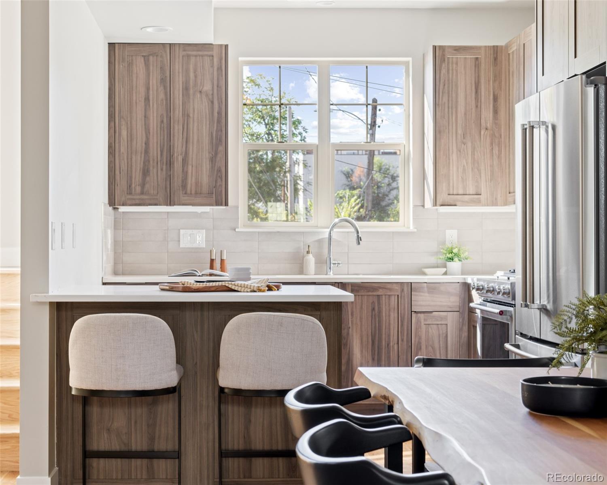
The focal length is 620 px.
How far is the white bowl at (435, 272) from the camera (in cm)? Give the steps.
Edge pixels: (422, 270), (446, 270)
Real size ≈ 18.4 cm
Size in pixels = 446 - 422 = 24 px
Depth = focal length × real size / size in pixels = 620 × 18.4 / 24 = 475.3 cm
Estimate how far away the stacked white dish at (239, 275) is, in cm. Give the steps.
Edge pixels: (228, 273), (251, 273)
Real size ≈ 11.8 cm
Size in pixels = 251 - 228 = 23 px
Depth = focal length × real size / size in pixels = 620 × 11.8 / 23 = 318.1 cm
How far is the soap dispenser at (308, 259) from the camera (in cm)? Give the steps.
Edge pixels: (309, 244), (308, 275)
Real size ≈ 22.8 cm
Size in pixels = √((309 - 308)² + (275 - 244)²) = 31 px
Depth = focal length × real size / size in pixels = 620 × 22.8 / 31 = 456.0 cm
